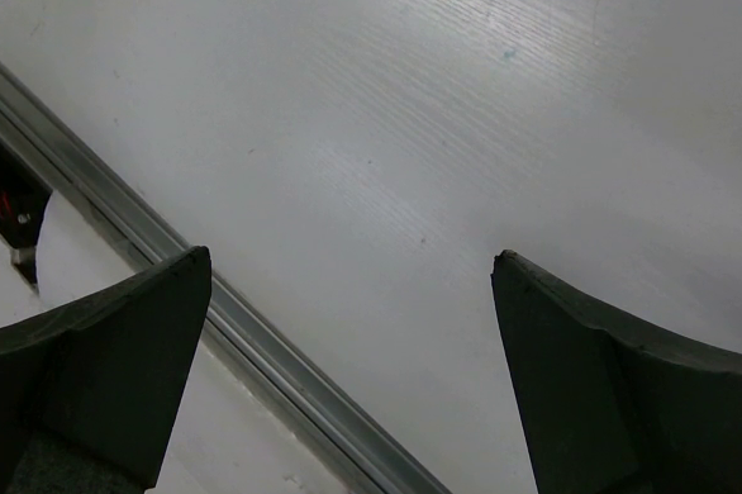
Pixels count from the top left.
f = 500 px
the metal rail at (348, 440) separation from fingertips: 27.7 cm
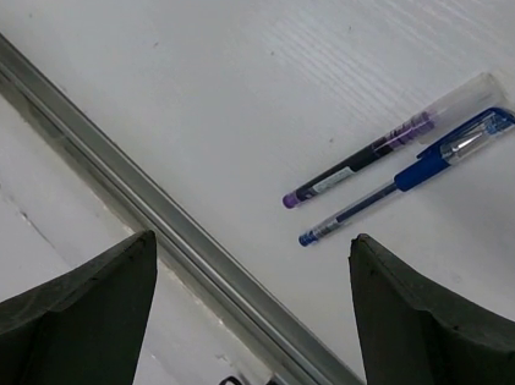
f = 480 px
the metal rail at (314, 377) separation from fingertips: 25.5 cm
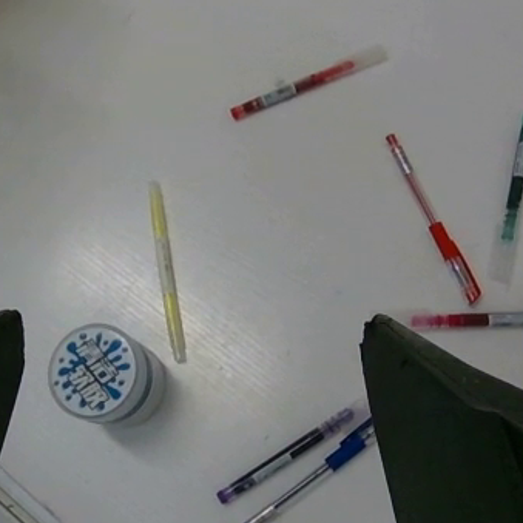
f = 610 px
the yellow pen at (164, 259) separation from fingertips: 33.9 cm
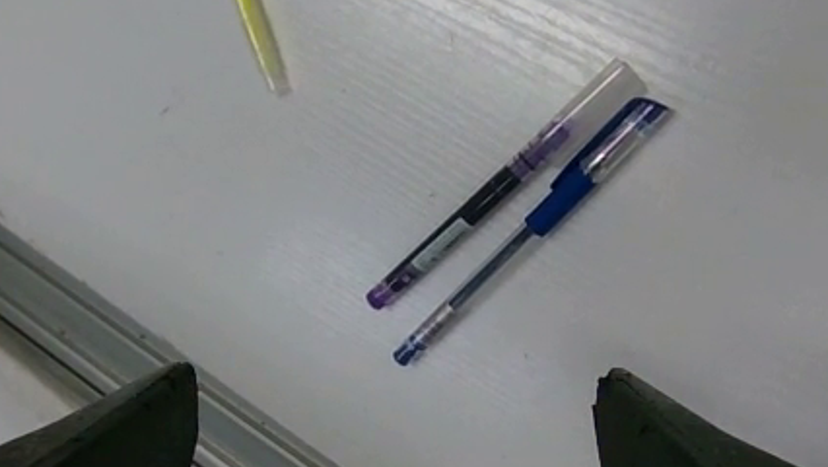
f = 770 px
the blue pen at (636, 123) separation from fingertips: 16.7 cm
